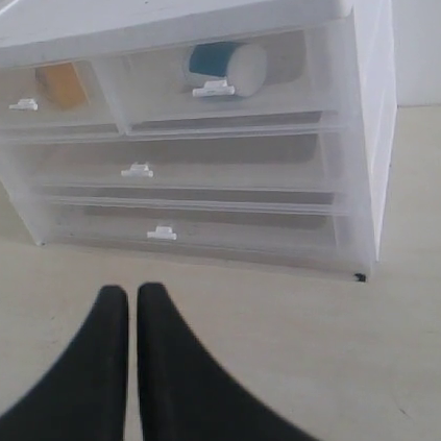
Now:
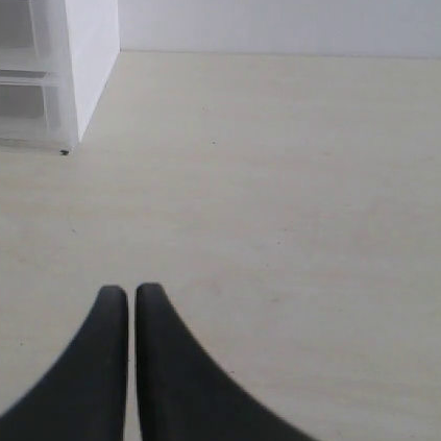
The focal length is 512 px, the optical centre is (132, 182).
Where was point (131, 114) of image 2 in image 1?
[438, 209]
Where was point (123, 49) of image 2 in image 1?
[401, 105]
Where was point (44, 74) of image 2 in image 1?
[333, 197]
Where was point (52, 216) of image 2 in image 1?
[368, 379]
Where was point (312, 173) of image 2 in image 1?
out of view
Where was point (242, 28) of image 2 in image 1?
out of view
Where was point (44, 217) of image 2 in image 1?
[357, 380]
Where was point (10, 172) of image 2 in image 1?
[299, 304]
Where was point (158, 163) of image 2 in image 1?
out of view
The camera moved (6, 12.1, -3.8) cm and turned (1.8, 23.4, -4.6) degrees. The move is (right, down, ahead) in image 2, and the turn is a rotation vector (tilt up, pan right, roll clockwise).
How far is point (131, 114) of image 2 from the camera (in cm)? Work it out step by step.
Match in image 1: (438, 209)
Lens distortion: small
With the camera's turn undone = (438, 209) rotated by (-1.8, -23.4, 4.6) degrees = (196, 234)
Shift in y = 234 - 114 = 120 px
Pixels from centre = 234 - 182 = 52 px
Depth = (focal length * move down - pixels from centre * move ahead) / shift = (512 * 12.1 - 52 * (-3.8)) / 120 = (6195.2 - (-197.6)) / 120 = 6392.8 / 120 = 53.3 cm
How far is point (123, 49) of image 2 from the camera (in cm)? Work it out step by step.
Match in image 1: (401, 105)
Lens distortion: small
With the camera's turn undone = (401, 105) rotated by (-1.8, -23.4, 4.6) degrees = (174, 141)
Shift in y = 141 - 49 = 92 px
Pixels from centre = 141 - 182 = -41 px
Depth = (focal length * move down - pixels from centre * move ahead) / shift = (512 * 12.1 - (-41) * (-3.8)) / 92 = (6195.2 - 155.8) / 92 = 6039.4 / 92 = 65.6 cm
